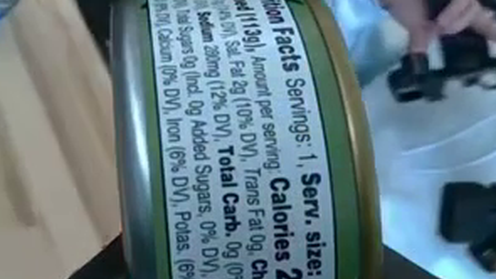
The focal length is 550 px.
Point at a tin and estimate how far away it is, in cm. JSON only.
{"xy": [244, 153], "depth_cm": 7.2}
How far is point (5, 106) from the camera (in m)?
0.37
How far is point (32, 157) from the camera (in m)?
0.36
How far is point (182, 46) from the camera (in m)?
0.08
